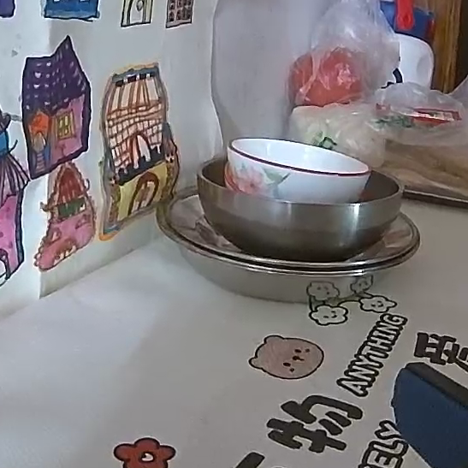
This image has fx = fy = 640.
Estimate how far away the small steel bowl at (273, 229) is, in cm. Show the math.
Actual size ≈ 11.3 cm
Opposite edges: (202, 204), (393, 220)
Apparent size = √((393 − 202)² + (220 − 204)²) = 192 px
Depth = focal length × actual size ÷ apparent size = 640 × 11.3 ÷ 192 = 37.7 cm
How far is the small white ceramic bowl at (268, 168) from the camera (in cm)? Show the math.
Actual size ≈ 8.3 cm
Opposite edges: (226, 160), (366, 183)
Apparent size = √((366 − 226)² + (183 − 160)²) = 142 px
Depth = focal length × actual size ÷ apparent size = 640 × 8.3 ÷ 142 = 37.4 cm
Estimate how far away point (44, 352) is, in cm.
29.5
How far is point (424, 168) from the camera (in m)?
0.55
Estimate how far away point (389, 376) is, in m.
0.29
